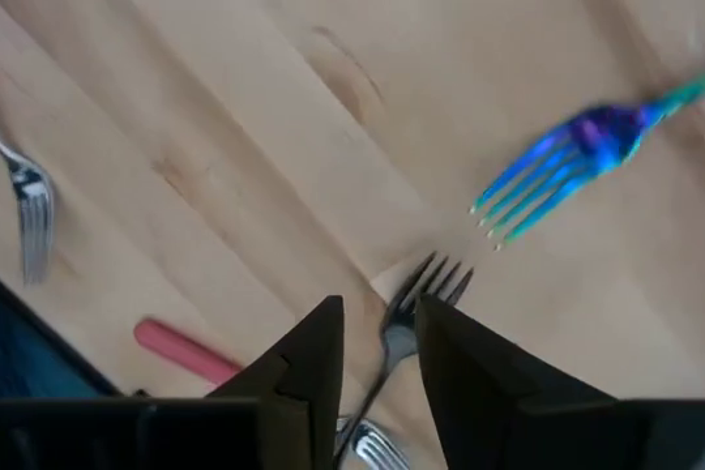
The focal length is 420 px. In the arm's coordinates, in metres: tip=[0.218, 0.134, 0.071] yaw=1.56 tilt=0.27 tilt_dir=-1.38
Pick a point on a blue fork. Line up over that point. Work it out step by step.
Blue fork: pixel (582, 146)
Going straight down, the gripper lands at: (418, 207)
Error right in the image ≈ 0.058 m
Error up in the image ≈ 0.029 m
Image right, in the arm's axes = (cos(yaw), sin(yaw)) = (cos(1.56), sin(1.56)) = (0.011, 1.000)
Image up, in the arm's axes = (-sin(yaw), cos(yaw)) = (-1.000, 0.011)
Move = error right × image right + error up × image up = 0.058 × (0.011, 1.000) + 0.029 × (-1.000, 0.011) = (-0.028, 0.058) m
Target = tip + move = (0.218, 0.134) + (-0.028, 0.058) = (0.190, 0.192) m
Distance to move = √((-0.028)² + 0.058²) = 0.064 m
Lined up to begin with (within 0.02 m)? 0.064 ≥ 0.02, so no
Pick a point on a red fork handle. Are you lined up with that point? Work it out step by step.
Red fork handle: pixel (184, 353)
Going straight down, the gripper lands at: (418, 207)
Error right in the image ≈ -0.127 m
Error up in the image ≈ -0.099 m
Image right, in the arm's axes = (cos(yaw), sin(yaw)) = (cos(1.56), sin(1.56)) = (0.011, 1.000)
Image up, in the arm's axes = (-sin(yaw), cos(yaw)) = (-1.000, 0.011)
Move = error right × image right + error up × image up = -0.127 × (0.011, 1.000) + (-0.099) × (-1.000, 0.011) = (0.098, -0.128) m
Target = tip + move = (0.218, 0.134) + (0.098, -0.128) = (0.316, 0.006) m
Distance to move = √(0.098² + (-0.128)²) = 0.161 m
Lined up (within 0.02 m)? 0.161 ≥ 0.02, so no
